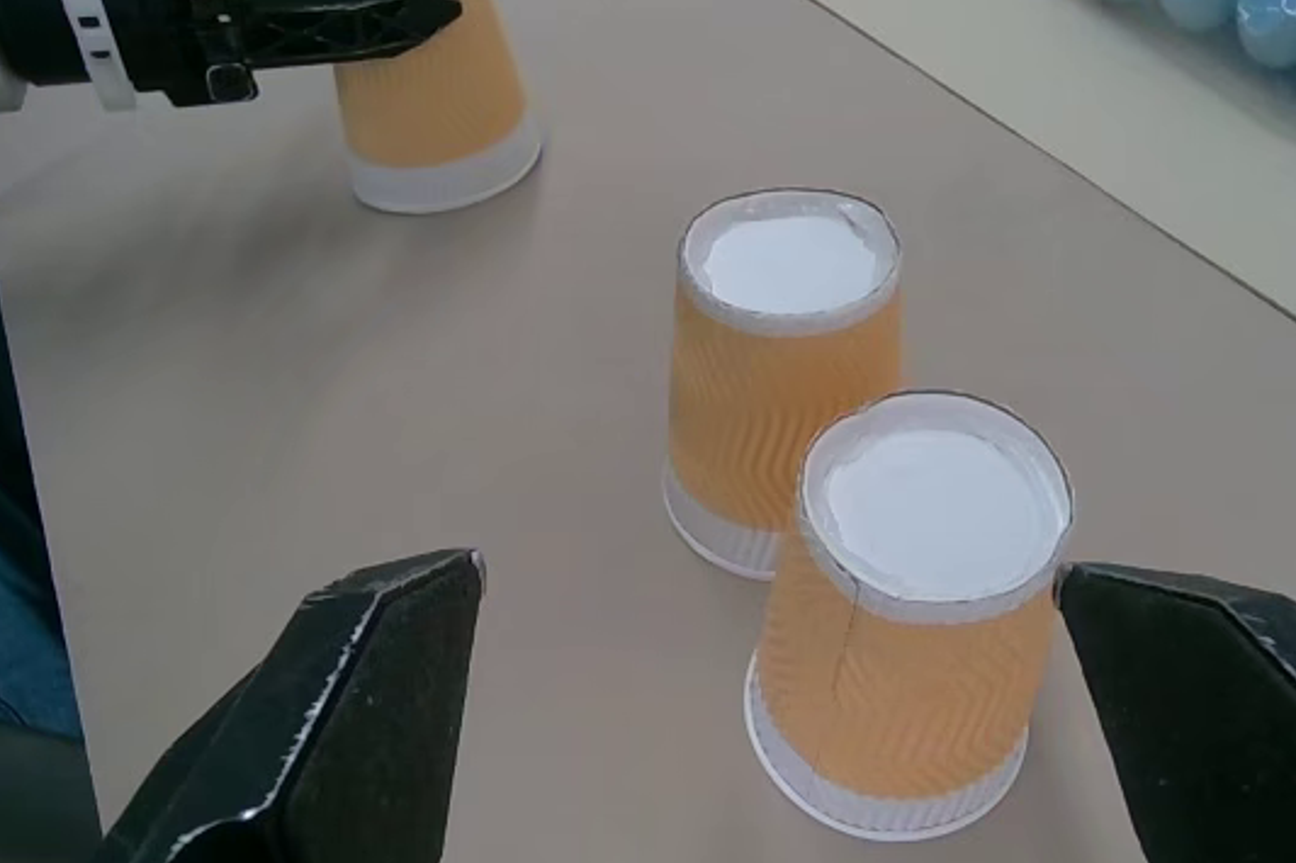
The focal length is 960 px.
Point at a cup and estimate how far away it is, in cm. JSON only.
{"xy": [893, 679], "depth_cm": 18.7}
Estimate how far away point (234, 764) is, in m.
0.060
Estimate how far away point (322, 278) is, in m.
0.359
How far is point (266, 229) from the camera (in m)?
0.381
